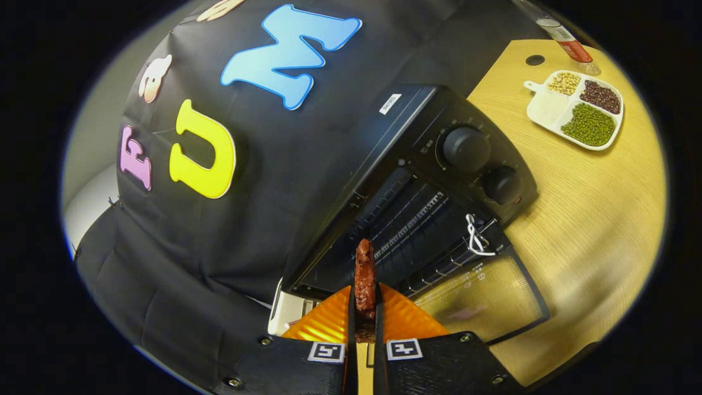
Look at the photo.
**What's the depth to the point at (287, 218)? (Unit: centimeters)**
65.9 cm

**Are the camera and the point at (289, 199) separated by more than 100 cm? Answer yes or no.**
no

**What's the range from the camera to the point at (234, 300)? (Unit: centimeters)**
87.2 cm

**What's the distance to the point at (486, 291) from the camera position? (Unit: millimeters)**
157 mm

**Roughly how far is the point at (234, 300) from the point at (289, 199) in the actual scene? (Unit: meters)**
0.834 m

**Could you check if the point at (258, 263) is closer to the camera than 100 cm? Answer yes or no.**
yes

